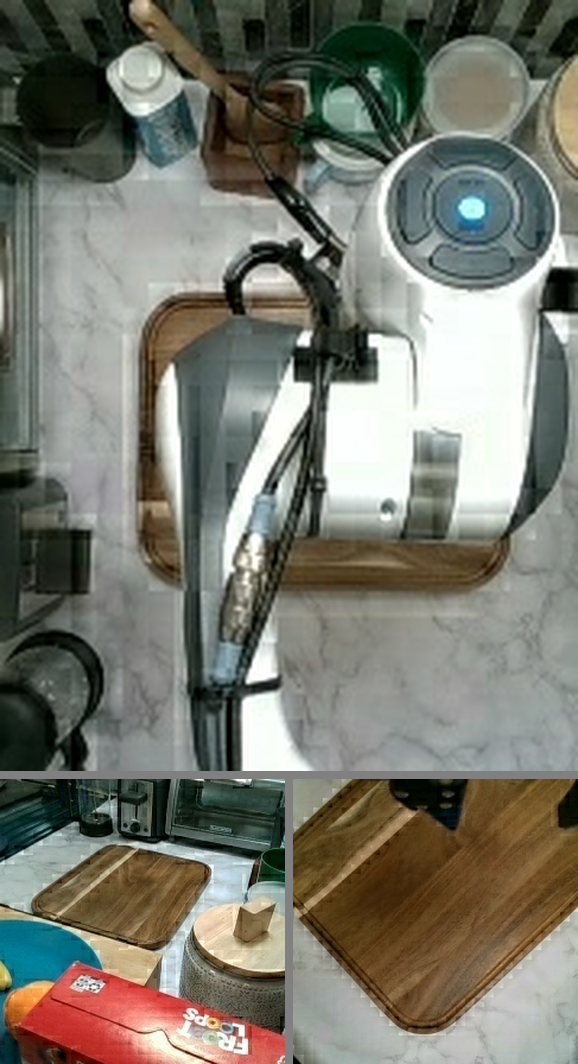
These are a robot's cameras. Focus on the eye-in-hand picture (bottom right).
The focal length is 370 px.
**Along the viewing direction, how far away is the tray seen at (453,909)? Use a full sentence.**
From the lens, the tray seen at (453,909) is about 18 inches away.

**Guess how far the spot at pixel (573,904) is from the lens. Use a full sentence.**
The estimated depth of the spot at pixel (573,904) from the camera is 18 inches.

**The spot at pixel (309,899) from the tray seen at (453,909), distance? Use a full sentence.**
The straight-line distance between the spot at pixel (309,899) and the tray seen at (453,909) is 7 inches.

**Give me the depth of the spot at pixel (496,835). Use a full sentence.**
The estimated depth of the spot at pixel (496,835) from the camera is 18 inches.

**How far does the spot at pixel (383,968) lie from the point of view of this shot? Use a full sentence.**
In camera coordinates, the spot at pixel (383,968) has a depth of 18 inches.

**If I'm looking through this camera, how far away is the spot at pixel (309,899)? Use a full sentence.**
Looking through the camera, the spot at pixel (309,899) is about 18 inches away.

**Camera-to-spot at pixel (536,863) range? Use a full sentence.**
The spot at pixel (536,863) is at a depth of 18 inches.

